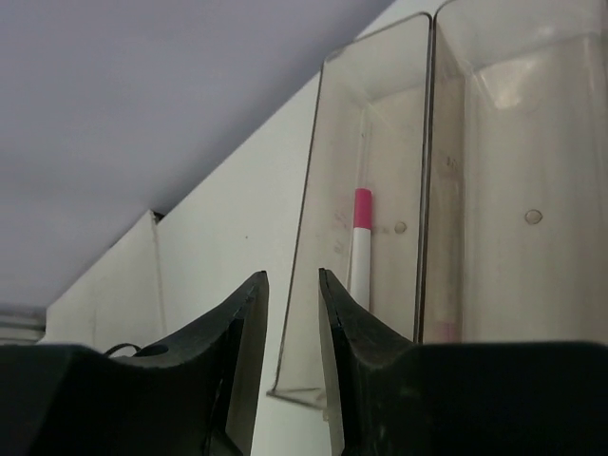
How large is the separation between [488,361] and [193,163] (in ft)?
1.393

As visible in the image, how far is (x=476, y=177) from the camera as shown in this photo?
22.5cm

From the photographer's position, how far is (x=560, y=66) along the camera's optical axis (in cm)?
21.6

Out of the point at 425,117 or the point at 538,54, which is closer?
the point at 425,117

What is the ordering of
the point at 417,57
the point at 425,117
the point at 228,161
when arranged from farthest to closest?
1. the point at 228,161
2. the point at 417,57
3. the point at 425,117

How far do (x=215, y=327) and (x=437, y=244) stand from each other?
5.56 inches

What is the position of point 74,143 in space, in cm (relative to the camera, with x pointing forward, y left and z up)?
(36.7, 22.8, 8.6)

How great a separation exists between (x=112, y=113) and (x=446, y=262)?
32.4 cm

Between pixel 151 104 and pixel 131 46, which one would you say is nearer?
pixel 131 46

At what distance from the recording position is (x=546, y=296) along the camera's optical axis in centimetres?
18.5

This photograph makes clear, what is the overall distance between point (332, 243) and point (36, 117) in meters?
0.297

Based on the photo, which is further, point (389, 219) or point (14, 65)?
point (14, 65)

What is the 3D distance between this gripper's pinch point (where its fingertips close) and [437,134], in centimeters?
11.5

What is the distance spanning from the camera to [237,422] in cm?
8.5

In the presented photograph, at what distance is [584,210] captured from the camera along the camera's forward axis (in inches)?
7.35

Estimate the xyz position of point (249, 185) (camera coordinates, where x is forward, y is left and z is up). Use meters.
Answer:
(0.361, 0.054, 0.043)

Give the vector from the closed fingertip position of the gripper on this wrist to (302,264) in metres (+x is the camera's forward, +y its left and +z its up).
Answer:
(0.078, -0.003, -0.001)

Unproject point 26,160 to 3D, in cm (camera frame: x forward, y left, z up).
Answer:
(36.7, 27.7, 7.0)

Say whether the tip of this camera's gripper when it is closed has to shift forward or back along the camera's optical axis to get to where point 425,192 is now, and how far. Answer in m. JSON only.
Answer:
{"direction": "forward", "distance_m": 0.033}

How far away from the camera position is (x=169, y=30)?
0.307 metres

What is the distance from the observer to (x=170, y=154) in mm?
406

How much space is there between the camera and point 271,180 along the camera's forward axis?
13.50 inches

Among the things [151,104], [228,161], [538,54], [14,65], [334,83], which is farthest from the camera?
[228,161]

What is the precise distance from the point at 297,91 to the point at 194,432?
0.366 metres

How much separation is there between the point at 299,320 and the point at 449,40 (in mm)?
190

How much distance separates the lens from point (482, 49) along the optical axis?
9.12 inches

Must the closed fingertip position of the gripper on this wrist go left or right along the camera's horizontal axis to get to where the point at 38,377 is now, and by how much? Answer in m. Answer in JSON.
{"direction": "left", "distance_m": 0.018}
